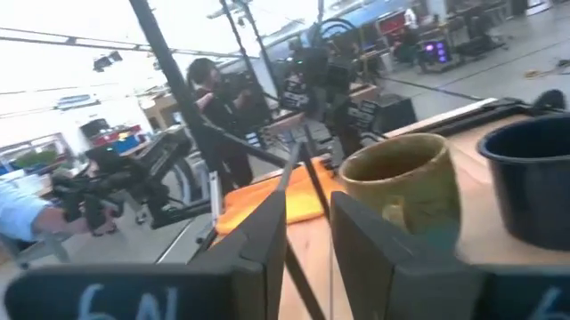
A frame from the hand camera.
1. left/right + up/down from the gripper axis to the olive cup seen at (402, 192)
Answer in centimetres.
Right 8.1 centimetres / down 4.9 centimetres.
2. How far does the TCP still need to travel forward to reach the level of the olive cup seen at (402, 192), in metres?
Roughly 0.105 metres.
